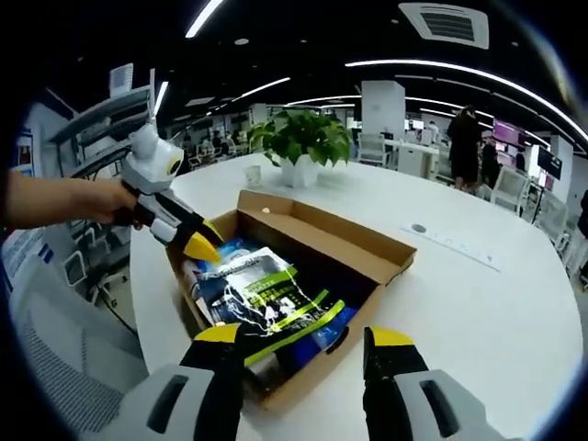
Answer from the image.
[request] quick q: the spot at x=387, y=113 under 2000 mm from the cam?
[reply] No.
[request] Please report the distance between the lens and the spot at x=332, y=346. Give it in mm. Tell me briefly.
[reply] Approximately 136 mm.
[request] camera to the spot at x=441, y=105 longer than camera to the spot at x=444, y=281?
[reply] Yes.
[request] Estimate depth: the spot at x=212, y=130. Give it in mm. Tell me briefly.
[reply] 5126 mm, roughly.
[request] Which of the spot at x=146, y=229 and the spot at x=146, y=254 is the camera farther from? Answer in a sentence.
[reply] My answer is the spot at x=146, y=229.
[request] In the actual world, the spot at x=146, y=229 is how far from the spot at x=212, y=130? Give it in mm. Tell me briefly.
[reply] Looks like 6201 mm.
